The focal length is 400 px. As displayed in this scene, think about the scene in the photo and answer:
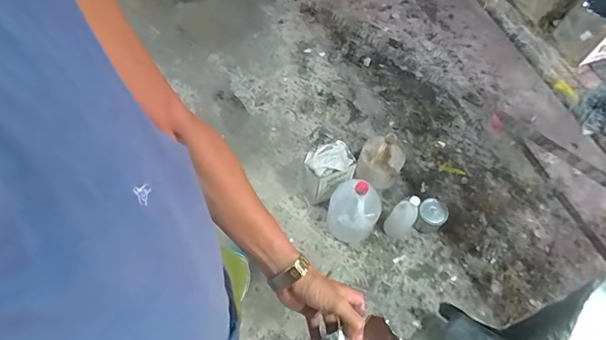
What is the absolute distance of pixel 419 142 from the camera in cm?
165.0

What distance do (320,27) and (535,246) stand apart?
4.213ft

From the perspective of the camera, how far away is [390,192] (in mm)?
1551

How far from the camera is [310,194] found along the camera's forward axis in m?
1.54

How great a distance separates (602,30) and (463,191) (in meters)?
0.82

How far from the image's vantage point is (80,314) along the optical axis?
247 millimetres

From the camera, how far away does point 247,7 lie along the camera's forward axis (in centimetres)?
192.2

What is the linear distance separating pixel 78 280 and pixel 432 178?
1.49m

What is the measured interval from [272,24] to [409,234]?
3.698 ft

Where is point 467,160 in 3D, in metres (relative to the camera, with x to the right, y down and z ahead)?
(0.659, -0.037, 1.609)

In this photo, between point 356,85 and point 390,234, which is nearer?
point 390,234

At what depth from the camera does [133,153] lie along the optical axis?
0.30 meters

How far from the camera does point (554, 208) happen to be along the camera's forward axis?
1.52 meters

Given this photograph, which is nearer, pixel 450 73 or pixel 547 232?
pixel 547 232

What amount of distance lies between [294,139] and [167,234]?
1.32 metres

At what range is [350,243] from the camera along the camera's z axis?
1467 mm

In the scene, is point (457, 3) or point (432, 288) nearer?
point (432, 288)

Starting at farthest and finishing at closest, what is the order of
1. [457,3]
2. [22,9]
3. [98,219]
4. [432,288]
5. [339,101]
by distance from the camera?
[457,3] > [339,101] > [432,288] > [98,219] > [22,9]

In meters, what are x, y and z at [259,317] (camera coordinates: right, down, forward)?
(-0.143, 0.493, 1.338)

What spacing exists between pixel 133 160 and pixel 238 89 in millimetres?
1494

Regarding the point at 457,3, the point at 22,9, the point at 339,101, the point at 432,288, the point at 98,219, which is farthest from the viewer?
the point at 457,3

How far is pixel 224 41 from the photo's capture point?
1848 millimetres

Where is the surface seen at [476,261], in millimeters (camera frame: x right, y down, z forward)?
(618, 325, 1434)
